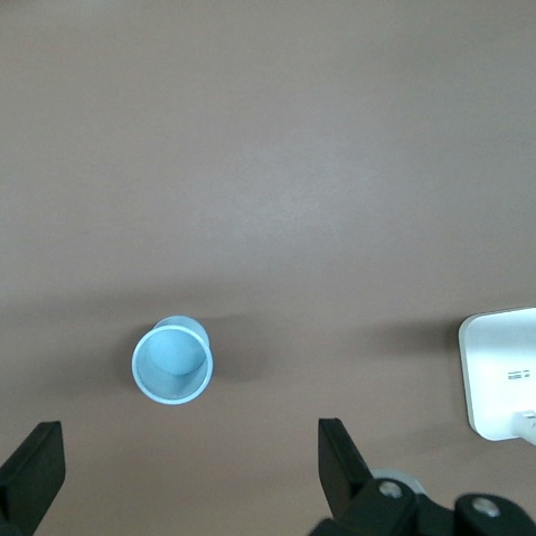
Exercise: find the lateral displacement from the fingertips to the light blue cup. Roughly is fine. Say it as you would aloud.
Left forty-six millimetres.

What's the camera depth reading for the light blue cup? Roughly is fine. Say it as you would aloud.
Five hundred seventy-two millimetres.

